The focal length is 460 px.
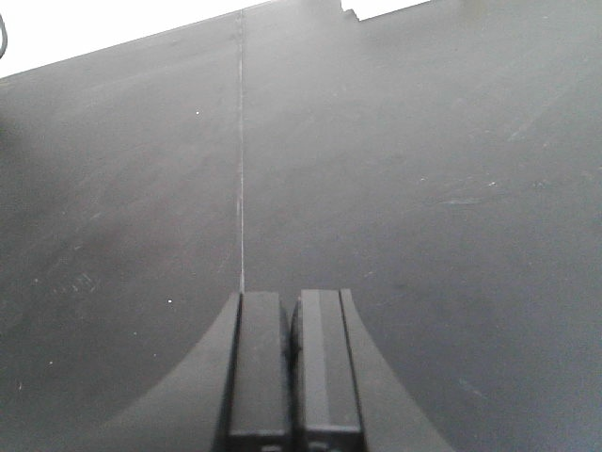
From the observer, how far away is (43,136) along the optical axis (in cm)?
56.9

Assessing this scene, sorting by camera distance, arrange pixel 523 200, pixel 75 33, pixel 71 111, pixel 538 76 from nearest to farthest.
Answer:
pixel 523 200 → pixel 538 76 → pixel 71 111 → pixel 75 33

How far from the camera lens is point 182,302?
303 mm

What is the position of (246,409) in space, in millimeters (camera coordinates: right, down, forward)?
(-7, 34, 77)

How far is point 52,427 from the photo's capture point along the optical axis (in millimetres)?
257

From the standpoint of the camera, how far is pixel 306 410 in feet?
0.25

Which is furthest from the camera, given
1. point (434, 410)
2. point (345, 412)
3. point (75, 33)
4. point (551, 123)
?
point (75, 33)

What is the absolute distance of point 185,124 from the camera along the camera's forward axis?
498 millimetres

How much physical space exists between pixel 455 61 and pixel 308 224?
0.24 m

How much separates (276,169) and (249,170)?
0.081ft

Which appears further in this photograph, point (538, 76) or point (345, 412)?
point (538, 76)

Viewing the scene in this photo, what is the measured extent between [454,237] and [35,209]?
37.8 cm

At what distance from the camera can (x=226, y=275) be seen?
1.020 ft

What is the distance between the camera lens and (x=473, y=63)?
17.28 inches

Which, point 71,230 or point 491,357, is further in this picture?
point 71,230

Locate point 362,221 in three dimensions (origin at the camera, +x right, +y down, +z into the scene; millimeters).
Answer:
(50, 12, 317)

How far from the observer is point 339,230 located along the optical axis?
1.037ft

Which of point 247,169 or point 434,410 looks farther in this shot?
point 247,169

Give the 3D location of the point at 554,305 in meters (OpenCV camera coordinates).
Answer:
(0.134, 0.051, 0.235)

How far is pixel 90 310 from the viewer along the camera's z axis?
32.0cm

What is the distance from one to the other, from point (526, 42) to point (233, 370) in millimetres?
467

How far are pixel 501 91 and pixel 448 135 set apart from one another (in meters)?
0.07

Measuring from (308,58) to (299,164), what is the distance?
0.21 metres
